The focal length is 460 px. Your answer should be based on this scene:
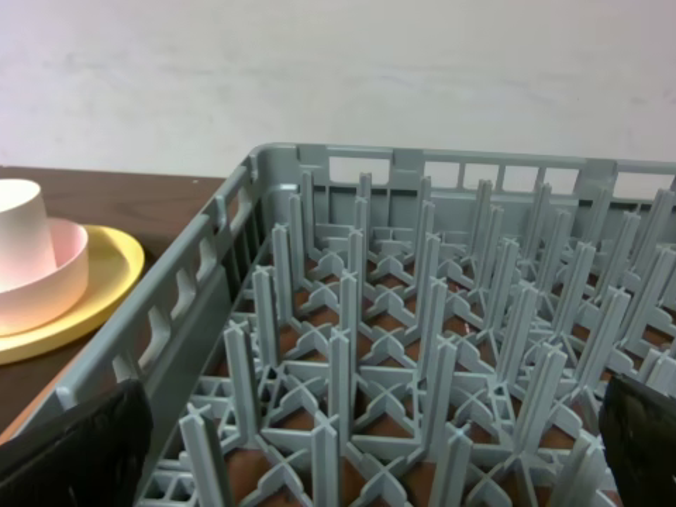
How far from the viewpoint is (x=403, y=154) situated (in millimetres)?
433

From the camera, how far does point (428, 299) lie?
0.281m

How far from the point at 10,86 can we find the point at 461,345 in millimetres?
648

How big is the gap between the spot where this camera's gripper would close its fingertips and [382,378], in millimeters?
209

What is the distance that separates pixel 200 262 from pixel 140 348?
8.3 cm

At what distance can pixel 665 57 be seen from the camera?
0.478 meters

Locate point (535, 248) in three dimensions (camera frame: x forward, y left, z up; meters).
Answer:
(0.423, -0.189, 0.005)

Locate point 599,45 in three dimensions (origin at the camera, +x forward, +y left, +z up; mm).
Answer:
(484, -290, 230)

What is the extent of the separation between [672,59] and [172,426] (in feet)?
1.969

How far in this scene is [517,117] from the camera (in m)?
0.535

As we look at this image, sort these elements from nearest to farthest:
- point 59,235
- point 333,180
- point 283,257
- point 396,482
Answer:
point 396,482, point 283,257, point 59,235, point 333,180

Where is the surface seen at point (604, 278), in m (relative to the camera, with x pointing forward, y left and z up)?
(0.372, -0.227, -0.021)

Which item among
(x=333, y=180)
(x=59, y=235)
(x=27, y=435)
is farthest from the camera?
(x=333, y=180)

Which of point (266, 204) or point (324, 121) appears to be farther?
point (324, 121)

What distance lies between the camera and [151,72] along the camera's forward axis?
0.573 meters

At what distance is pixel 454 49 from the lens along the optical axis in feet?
1.673

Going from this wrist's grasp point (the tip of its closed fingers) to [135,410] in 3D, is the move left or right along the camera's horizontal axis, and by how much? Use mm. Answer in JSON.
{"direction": "left", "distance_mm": 46}

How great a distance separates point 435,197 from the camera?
0.451 metres

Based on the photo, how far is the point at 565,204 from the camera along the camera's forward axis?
0.438 m

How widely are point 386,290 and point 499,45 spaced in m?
0.327

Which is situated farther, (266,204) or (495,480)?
(266,204)

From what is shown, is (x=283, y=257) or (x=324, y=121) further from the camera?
(x=324, y=121)

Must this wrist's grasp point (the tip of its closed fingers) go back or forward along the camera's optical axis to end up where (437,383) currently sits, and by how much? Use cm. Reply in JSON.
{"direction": "forward", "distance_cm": 13.8}

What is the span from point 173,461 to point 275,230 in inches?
6.34

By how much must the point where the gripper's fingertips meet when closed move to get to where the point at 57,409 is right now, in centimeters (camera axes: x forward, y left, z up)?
(9.2, 11.6, -2.7)

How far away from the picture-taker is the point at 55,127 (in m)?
0.629

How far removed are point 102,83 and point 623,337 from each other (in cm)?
63.7
